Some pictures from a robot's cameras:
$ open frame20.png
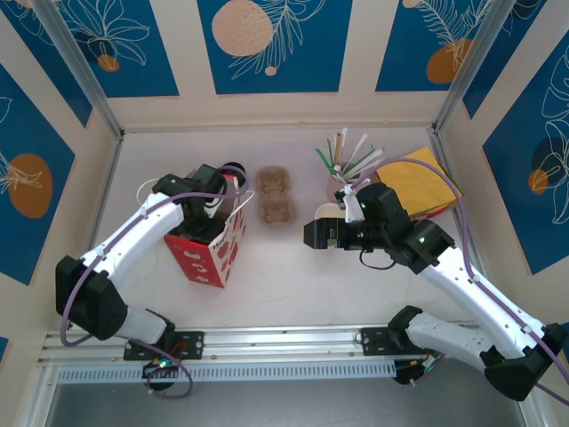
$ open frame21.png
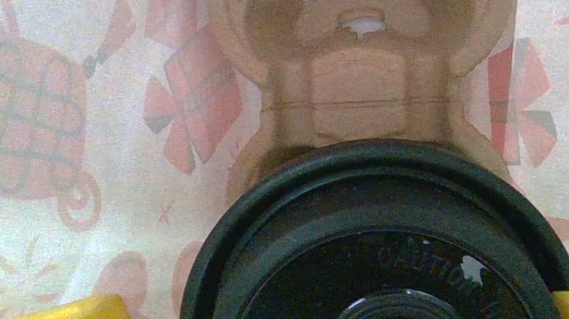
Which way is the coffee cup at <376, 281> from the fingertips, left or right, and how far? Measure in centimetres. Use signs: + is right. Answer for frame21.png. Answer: 0.8
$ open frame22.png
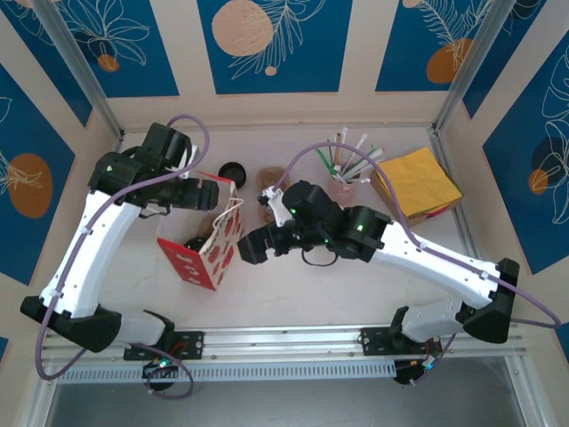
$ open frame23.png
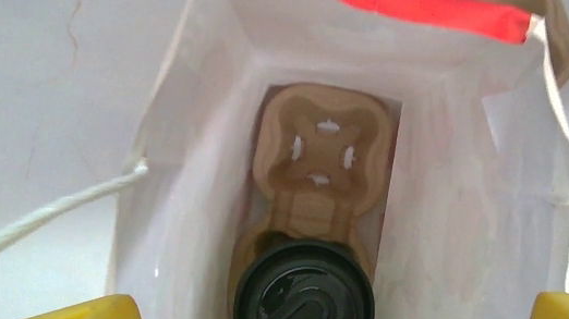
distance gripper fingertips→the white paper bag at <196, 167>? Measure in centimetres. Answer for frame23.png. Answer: 13.0
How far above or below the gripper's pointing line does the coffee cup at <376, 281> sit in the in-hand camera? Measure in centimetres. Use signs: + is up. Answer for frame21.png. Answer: 1.6
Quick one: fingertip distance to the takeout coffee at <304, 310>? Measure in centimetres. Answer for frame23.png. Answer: 17.2
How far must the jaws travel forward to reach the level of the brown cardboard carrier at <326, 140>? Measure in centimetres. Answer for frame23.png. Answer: 28.5
